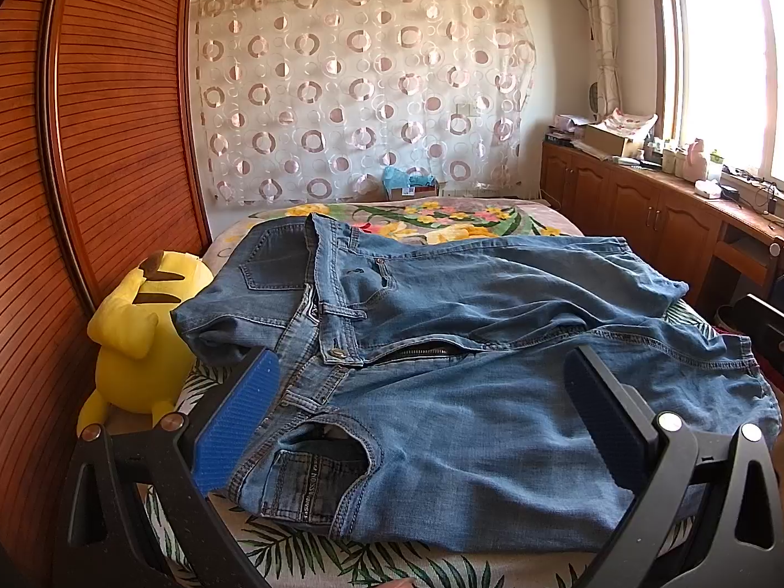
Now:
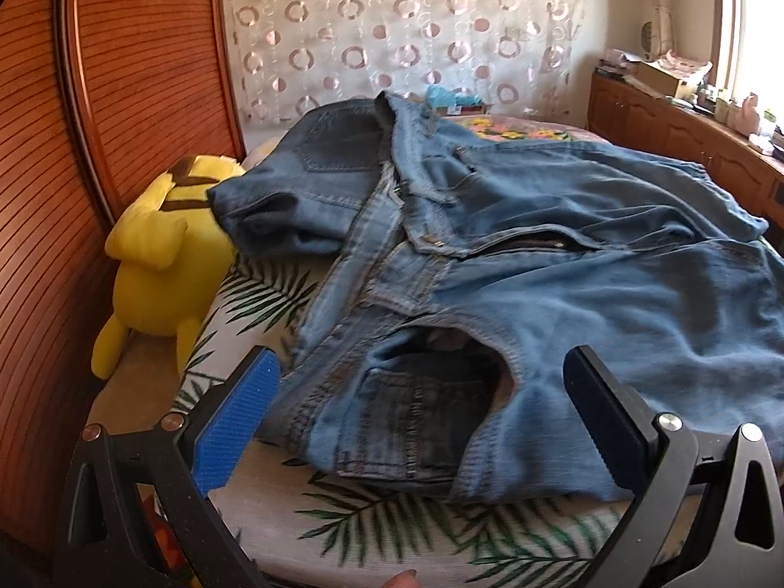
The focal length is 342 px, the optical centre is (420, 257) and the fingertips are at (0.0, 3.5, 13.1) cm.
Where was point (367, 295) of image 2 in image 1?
[285, 398]
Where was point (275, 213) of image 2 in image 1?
[221, 332]
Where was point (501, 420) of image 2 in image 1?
[366, 488]
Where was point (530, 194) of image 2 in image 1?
[430, 303]
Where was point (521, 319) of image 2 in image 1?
[387, 418]
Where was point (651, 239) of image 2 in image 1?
[536, 335]
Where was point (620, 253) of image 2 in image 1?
[500, 353]
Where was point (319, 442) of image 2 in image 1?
[248, 495]
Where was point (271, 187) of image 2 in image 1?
[218, 311]
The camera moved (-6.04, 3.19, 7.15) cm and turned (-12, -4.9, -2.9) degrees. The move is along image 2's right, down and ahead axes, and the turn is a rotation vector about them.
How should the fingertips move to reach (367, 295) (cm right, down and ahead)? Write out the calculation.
In image 1: (285, 398)
Lens distortion: too large to triangulate
Depth by eye: about 20.3 cm
Right of the camera = (x - centre x) * depth / focal length = (367 - 420) * 20.3 / 342 = -3.1 cm
Down from the camera = (y - centre y) * depth / focal length = (295 - 257) * 20.3 / 342 = 2.3 cm
From the fingertips = (right, down, depth) - fingertips = (-3.1, 2.3, 20.3) - (0.0, 3.5, 13.1) = (-3.1, -1.2, 7.2) cm
Is that point where the fingertips would close? no
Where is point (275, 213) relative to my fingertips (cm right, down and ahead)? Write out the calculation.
In image 1: (221, 332)
Lens distortion: too large to triangulate
Depth by eye: about 22.4 cm
Right of the camera: about -10.2 cm
Down from the camera: about -3.1 cm
From the fingertips = (right, down, depth) - fingertips = (-10.2, -3.1, 22.4) - (0.0, 3.5, 13.1) = (-10.2, -6.6, 9.3) cm
Is that point where the fingertips would close? no
